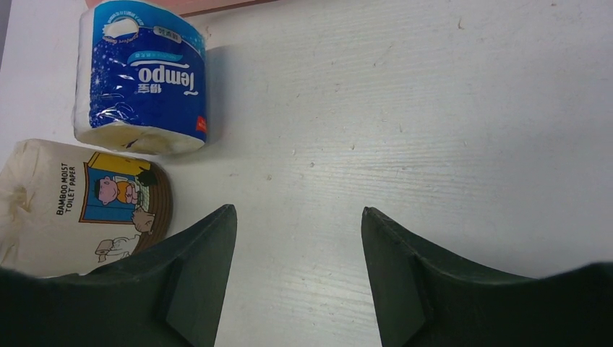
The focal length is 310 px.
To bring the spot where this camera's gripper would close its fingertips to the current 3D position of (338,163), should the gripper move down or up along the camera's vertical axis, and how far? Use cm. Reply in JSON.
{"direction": "up", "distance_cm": 2.6}

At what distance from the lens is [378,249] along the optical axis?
4.59 inches

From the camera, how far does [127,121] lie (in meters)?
0.241

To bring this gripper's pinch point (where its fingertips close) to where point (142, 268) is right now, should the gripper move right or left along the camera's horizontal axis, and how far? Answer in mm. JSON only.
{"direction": "left", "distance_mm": 36}

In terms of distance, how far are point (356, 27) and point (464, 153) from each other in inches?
5.41

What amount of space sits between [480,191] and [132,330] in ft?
0.693

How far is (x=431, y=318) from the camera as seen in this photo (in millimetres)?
69

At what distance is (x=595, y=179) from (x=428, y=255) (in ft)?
0.550

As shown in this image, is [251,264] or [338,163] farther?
[251,264]

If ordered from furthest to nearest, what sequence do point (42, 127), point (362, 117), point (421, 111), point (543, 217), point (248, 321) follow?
point (42, 127) > point (248, 321) > point (362, 117) > point (421, 111) > point (543, 217)

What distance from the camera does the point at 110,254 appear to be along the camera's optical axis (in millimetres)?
284

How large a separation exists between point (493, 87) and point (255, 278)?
0.784 feet

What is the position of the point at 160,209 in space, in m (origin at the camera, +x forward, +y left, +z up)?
(0.317, 0.146, -0.037)

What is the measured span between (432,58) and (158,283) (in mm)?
234

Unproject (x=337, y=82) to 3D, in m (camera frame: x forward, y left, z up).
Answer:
(0.265, -0.028, 0.076)

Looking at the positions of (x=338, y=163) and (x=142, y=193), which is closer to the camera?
(x=338, y=163)

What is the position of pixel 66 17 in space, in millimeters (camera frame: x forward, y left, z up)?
(494, 380, 248)

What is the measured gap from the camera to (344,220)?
0.813 ft

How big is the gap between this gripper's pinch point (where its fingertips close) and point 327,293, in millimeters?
126

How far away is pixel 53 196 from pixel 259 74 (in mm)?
200

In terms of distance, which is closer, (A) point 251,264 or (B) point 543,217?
(B) point 543,217

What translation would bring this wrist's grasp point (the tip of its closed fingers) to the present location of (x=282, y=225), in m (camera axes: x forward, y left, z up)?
(0.123, 0.016, -0.027)

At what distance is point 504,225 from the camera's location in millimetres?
199

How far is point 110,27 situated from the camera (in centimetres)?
25.1

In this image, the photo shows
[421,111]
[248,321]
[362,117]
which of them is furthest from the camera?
[248,321]

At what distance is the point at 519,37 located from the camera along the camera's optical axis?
0.683 feet

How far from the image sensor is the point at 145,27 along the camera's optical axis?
256 mm
